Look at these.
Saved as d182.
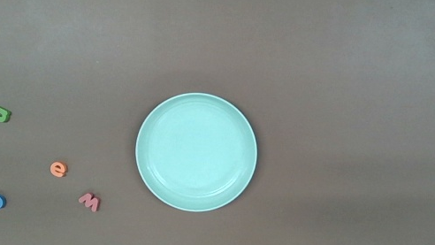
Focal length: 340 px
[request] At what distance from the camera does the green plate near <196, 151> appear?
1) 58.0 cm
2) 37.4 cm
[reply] 1)
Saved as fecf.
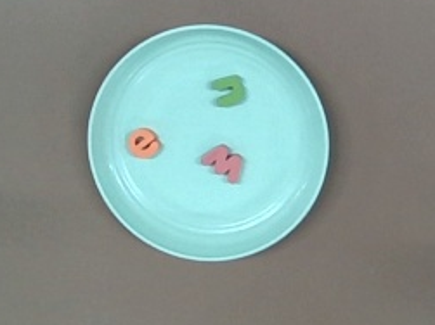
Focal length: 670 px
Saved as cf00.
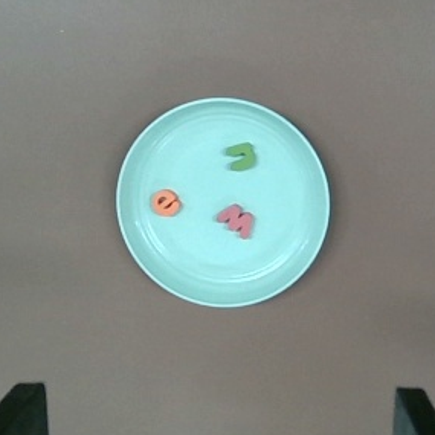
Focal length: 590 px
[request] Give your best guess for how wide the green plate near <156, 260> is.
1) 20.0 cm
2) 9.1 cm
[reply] 1)
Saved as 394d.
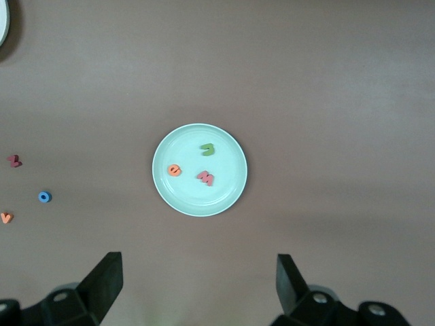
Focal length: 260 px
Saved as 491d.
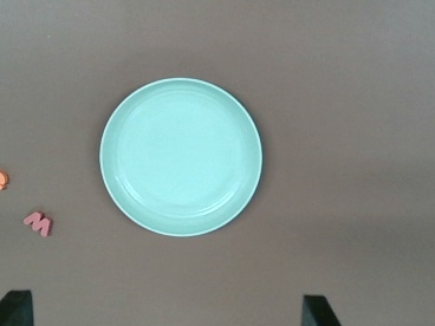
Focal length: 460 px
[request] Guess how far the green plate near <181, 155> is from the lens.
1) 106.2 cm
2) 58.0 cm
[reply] 2)
